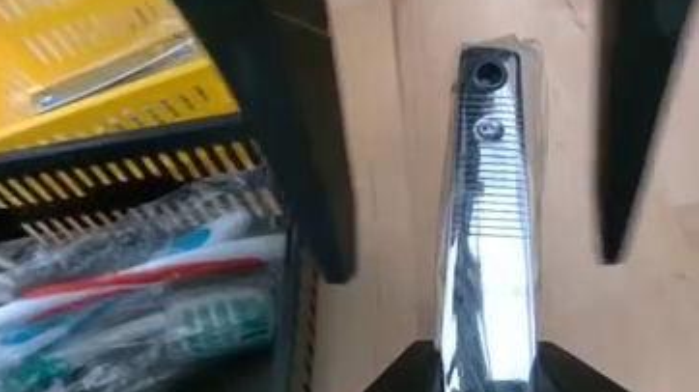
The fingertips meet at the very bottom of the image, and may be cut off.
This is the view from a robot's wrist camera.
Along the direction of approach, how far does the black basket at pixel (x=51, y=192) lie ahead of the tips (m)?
around 0.132m
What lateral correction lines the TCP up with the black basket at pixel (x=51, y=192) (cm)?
15.2cm to the left
